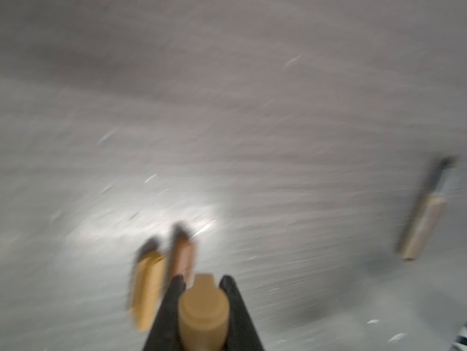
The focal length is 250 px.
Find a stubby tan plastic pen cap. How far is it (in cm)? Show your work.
Pixel: (202, 302)
Edge pixels: (179, 328), (227, 328)
Apparent size = 227 - 179 = 48 px
Physical size ~ 1.1 cm
Distance from the camera = focal length * physical size / apparent size = 250 * 1.1 / 48 = 5.7 cm
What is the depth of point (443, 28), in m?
0.20
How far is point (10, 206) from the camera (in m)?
0.13
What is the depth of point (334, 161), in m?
0.21
